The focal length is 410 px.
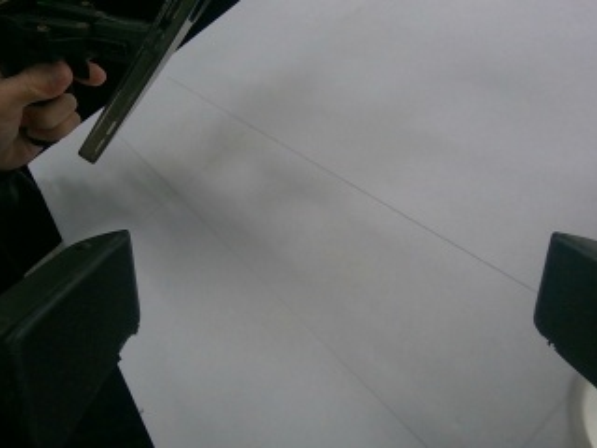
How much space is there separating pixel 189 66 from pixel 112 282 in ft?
1.57

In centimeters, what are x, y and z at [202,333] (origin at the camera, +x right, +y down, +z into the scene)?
(-6.3, 7.1, 26.5)

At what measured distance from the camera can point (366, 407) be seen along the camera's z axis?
0.661 feet

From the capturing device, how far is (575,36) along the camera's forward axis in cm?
29.5

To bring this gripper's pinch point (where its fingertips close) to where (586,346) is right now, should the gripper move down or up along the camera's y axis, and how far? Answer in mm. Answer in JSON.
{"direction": "down", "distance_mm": 18}

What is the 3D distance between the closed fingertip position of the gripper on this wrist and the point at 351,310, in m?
0.13

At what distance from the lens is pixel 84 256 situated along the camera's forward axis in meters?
0.08

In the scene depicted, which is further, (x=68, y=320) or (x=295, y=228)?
(x=295, y=228)

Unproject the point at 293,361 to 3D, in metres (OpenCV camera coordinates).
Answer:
(-0.003, 0.078, 0.230)

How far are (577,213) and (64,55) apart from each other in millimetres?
320

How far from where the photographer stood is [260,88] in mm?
412

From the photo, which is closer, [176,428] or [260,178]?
[176,428]

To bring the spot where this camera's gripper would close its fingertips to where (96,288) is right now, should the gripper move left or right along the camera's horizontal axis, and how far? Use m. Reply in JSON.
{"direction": "left", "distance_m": 0.045}

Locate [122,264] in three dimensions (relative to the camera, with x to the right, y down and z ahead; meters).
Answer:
(-0.036, 0.008, 0.083)

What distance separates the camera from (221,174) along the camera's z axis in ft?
1.17

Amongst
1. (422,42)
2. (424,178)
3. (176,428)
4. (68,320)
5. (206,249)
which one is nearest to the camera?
(68,320)

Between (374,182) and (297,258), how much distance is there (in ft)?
0.25

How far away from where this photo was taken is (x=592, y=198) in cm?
22.0

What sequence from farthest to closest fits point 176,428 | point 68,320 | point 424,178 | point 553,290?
point 424,178 → point 176,428 → point 553,290 → point 68,320

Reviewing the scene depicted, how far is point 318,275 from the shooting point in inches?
10.12

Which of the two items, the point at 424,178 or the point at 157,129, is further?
the point at 157,129

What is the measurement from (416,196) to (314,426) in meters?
0.15

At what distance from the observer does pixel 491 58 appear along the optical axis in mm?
314

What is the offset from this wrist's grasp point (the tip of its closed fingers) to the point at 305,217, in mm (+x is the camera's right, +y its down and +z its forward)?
(-4, -11, 177)

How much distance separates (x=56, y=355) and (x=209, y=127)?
1.198 ft

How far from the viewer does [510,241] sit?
224 mm

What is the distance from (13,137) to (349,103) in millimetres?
262
